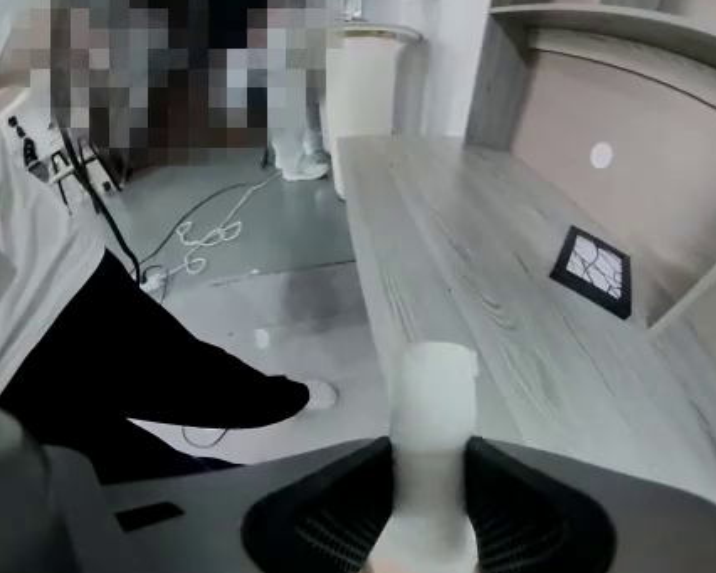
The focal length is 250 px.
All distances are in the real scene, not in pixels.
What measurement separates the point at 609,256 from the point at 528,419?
12.34 inches

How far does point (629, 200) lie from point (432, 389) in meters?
0.495

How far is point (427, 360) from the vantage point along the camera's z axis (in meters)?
0.101

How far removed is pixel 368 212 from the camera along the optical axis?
374mm

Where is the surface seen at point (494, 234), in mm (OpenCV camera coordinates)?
(189, -79, 321)

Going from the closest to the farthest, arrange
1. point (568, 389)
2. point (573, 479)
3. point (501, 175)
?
point (573, 479) → point (568, 389) → point (501, 175)

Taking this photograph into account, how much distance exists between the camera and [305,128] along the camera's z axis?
1369mm

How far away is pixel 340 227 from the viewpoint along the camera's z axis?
1.110 metres

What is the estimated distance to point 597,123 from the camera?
0.973ft

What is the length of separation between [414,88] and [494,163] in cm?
111.0

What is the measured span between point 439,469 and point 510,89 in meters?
0.776

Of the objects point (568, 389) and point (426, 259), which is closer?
point (568, 389)

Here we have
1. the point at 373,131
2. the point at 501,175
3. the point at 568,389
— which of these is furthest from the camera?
the point at 373,131

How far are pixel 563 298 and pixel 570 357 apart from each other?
84 mm

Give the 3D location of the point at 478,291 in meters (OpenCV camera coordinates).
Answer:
(0.128, 0.004, 0.251)

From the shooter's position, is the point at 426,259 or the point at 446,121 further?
the point at 446,121

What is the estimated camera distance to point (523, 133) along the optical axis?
511mm

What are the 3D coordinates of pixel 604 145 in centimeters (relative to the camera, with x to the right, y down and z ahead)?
(42.2, -28.3, 29.5)

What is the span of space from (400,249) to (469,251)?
88 millimetres

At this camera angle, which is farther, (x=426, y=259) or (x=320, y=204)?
(x=320, y=204)

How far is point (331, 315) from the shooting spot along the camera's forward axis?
1132 mm

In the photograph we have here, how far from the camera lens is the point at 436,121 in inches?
41.02

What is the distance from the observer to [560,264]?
9.98 inches
